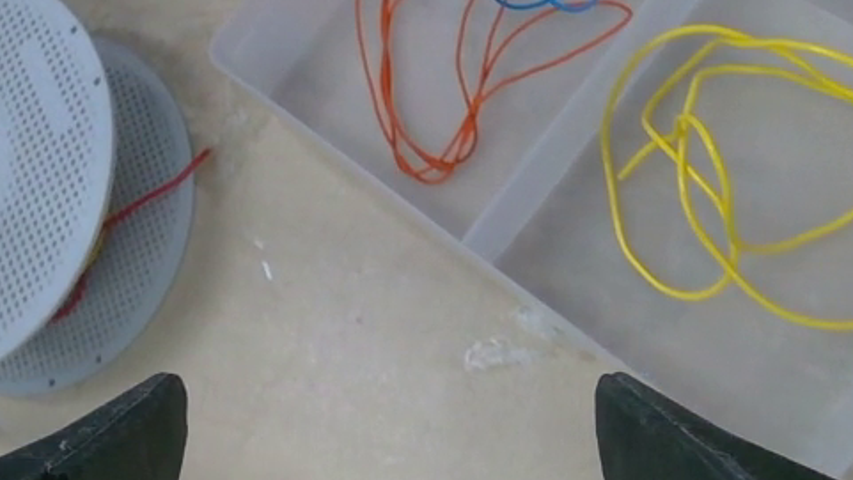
the white perforated spool at (140,257) lateral position vs fingertips	0.127 m to the left
fingers to the white perforated spool at (140,257) forward along the tool axis	0.180 m
